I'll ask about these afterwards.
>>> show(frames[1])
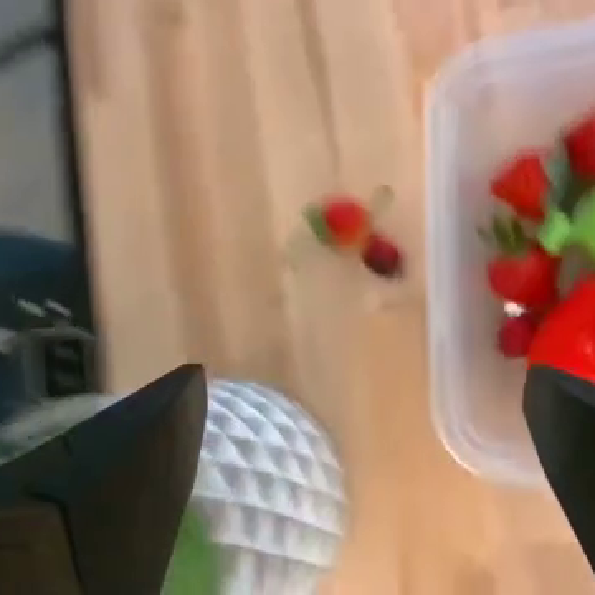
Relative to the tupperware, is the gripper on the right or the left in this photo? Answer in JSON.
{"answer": "left"}
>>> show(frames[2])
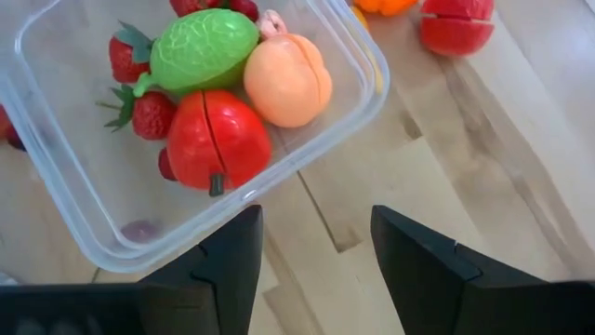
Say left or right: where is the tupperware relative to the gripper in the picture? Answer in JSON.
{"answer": "left"}
